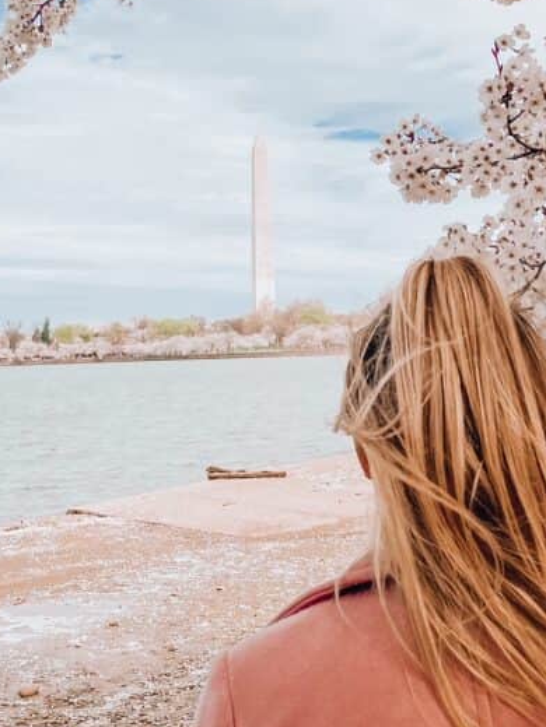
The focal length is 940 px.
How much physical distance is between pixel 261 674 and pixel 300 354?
2367 inches

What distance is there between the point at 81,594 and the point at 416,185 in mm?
5343

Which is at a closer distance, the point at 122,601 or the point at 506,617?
the point at 506,617

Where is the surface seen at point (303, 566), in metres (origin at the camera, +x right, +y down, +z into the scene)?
(0.24, 1.49, 7.19)

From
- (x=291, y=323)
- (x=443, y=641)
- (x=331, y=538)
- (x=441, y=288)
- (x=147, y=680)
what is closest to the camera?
(x=443, y=641)

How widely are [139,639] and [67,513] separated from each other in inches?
226

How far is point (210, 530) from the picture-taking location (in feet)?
29.6

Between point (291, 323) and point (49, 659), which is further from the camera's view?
point (291, 323)

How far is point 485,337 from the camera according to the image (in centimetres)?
98

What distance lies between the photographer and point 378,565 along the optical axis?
0.92 m

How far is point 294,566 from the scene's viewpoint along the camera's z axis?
7.20m

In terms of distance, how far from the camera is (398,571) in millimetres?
899

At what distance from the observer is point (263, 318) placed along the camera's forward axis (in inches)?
2067

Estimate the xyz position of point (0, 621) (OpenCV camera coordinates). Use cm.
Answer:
(-161, 152, 599)

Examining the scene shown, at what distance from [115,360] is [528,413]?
6799 cm

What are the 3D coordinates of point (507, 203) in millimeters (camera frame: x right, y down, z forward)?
(460, -313, 1781)

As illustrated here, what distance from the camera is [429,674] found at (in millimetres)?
827

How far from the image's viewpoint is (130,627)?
5652 millimetres

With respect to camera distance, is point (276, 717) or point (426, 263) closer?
point (276, 717)

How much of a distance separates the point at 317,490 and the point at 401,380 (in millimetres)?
10492

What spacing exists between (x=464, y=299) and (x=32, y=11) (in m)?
2.44

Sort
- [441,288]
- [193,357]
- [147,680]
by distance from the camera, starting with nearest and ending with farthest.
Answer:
[441,288]
[147,680]
[193,357]

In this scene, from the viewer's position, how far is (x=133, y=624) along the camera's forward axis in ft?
18.7
